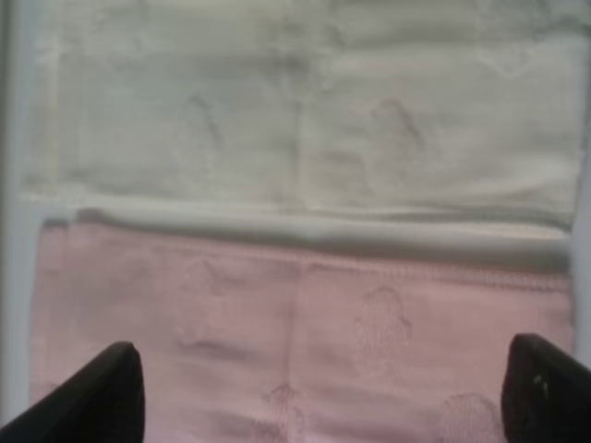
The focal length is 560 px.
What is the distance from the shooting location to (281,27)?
25.2 cm

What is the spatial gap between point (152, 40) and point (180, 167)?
62 mm

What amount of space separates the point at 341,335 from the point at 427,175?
7.9 cm

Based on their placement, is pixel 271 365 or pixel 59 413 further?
pixel 271 365

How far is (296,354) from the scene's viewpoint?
0.251 m

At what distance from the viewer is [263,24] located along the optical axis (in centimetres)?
25.4

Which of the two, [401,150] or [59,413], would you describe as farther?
[401,150]

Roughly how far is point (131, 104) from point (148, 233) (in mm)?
62

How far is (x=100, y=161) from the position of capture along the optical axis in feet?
0.879

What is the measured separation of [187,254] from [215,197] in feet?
0.097

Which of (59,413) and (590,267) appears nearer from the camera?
(59,413)

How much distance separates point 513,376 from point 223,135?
18.3 cm

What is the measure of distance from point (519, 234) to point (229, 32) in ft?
0.509

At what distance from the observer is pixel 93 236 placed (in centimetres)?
26.9

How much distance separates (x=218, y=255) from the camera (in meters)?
0.258

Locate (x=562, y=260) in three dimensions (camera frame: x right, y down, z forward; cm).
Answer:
(10.9, 1.7, 23.0)

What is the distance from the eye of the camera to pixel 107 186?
10.52 inches

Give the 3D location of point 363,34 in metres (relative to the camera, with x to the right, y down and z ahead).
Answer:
(0.030, -0.080, 0.244)

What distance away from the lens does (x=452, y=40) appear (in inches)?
9.37

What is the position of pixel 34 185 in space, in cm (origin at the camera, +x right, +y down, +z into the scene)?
(-12.6, -1.7, 27.4)

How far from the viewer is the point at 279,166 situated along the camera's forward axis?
0.254 metres
